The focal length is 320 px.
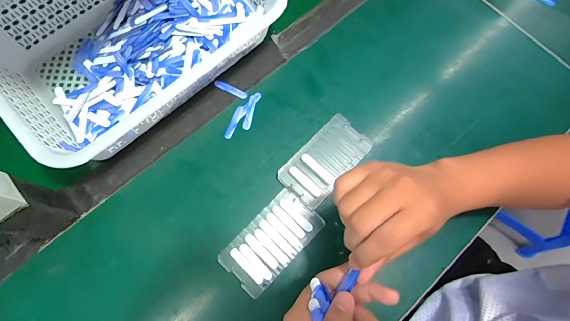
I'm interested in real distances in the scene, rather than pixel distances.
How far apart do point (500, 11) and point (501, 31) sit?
0.03 metres

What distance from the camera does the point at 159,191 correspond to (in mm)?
410

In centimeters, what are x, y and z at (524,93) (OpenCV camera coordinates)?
(36.4, -10.2, 49.1)

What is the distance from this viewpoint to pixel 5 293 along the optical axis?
0.38m

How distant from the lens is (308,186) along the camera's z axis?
16.27 inches

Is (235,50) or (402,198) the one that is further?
(235,50)

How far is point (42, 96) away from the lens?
444mm

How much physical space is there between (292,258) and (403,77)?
31.2 cm

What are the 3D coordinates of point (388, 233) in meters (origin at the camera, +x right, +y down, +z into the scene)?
(0.080, 0.056, 0.249)

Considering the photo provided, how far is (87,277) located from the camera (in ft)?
1.25

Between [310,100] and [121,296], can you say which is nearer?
[121,296]

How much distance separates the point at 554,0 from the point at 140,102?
2.215 ft

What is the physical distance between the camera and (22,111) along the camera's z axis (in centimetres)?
38.0

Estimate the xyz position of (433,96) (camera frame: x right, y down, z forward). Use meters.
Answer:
(0.214, -0.093, 0.465)

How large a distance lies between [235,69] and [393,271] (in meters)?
0.35

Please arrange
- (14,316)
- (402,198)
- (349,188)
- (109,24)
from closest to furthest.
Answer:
(402,198)
(349,188)
(14,316)
(109,24)

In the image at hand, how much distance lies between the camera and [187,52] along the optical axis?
1.434ft

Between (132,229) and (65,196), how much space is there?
9.7cm

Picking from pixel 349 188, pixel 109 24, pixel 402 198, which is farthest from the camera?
pixel 109 24

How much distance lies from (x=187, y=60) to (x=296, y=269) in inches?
12.06

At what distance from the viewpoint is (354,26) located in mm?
494

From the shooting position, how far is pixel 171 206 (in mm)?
408

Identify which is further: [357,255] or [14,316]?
[14,316]
